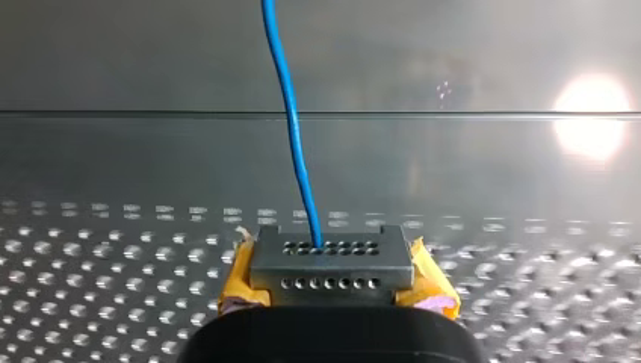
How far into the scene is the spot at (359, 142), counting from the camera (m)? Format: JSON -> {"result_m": 0.235}
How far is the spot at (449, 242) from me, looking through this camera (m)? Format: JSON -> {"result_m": 0.238}
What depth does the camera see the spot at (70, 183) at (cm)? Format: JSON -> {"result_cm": 26.5}
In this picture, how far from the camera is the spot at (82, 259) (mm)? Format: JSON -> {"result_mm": 275}
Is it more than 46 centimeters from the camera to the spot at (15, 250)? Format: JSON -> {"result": false}
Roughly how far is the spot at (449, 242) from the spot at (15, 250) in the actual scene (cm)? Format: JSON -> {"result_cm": 25.9}
